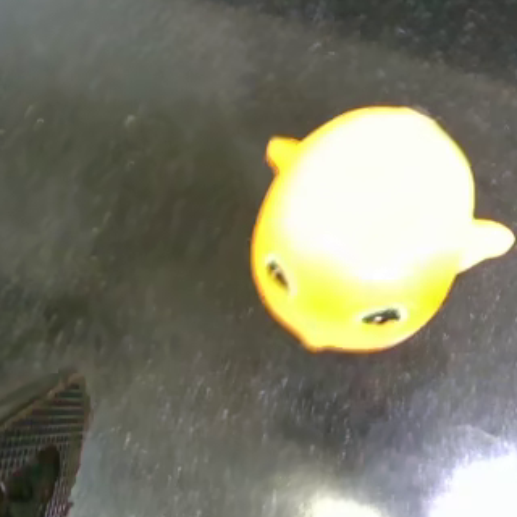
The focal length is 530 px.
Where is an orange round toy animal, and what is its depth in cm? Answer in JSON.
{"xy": [369, 235], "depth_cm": 12.8}
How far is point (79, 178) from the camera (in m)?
0.289
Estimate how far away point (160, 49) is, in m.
0.300
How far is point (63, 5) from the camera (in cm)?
31.3
